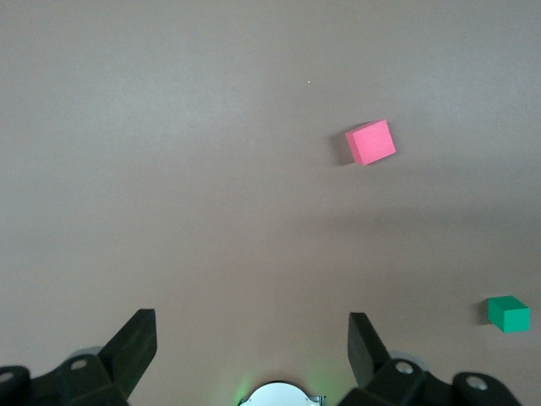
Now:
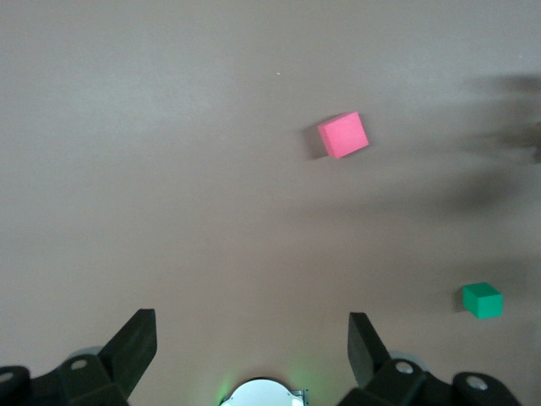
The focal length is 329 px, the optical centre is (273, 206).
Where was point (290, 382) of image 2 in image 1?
[308, 387]
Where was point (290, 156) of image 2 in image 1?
[317, 161]
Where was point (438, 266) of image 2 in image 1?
[462, 277]
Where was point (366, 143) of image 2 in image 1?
[393, 151]
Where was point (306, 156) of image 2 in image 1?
[333, 163]
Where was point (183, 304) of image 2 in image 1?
[207, 304]
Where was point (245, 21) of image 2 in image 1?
[279, 31]
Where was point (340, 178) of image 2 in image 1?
[365, 184]
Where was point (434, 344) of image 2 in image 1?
[457, 357]
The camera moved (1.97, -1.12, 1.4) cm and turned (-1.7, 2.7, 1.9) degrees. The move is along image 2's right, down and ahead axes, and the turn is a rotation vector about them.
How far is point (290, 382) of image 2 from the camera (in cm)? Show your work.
Same point in image 1: (308, 387)
Lens distortion: small
Without the rotation = (308, 387) rotated by (1.7, -2.7, -1.9) degrees = (298, 373)
Parallax in y = 373 - 382 = -9 px, too small to triangulate
Depth by eye ≈ 73.4 cm
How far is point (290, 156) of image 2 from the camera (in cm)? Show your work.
Same point in image 1: (317, 161)
Lens distortion: small
Without the rotation = (317, 161) rotated by (1.7, -2.7, -1.9) degrees = (300, 150)
Parallax in x = 300 - 290 = 10 px
Pixels from centre = 300 - 273 = 27 px
Depth = (focal length · move right - pixels from centre · move ahead) / parallax = (329 · 1.97 - 27 · 1.4) / 10 = (648.13 - 37.8) / 10 = 610.33 / 10 = 61.0 cm
